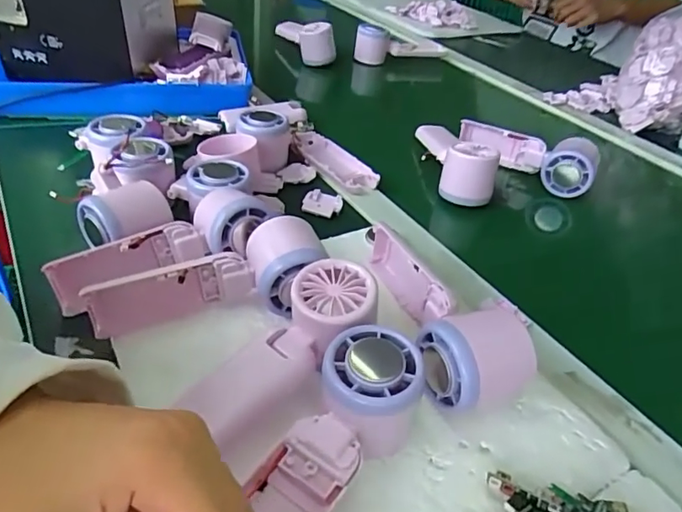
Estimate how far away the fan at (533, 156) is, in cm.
61.5
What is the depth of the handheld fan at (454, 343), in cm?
36.3
